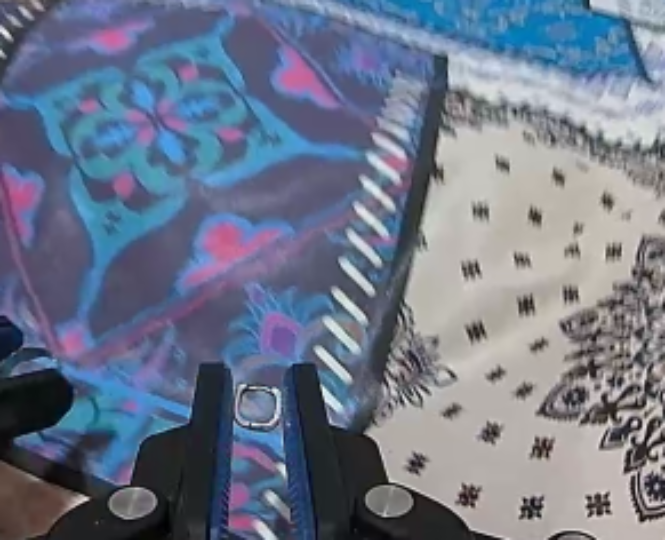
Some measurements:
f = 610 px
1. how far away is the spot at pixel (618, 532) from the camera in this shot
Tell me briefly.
About 4.7 in.
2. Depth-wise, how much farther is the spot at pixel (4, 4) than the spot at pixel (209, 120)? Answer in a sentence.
The spot at pixel (4, 4) is farther by 2.0 in.
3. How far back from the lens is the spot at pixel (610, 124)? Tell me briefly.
11.0 in.
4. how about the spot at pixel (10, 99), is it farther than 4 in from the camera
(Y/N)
Y.
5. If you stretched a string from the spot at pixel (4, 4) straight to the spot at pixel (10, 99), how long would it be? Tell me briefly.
About 3.4 in.
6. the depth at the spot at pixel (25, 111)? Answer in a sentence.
I'd estimate 9.3 in.
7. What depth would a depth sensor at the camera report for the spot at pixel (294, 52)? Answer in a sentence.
That's 10.2 in.
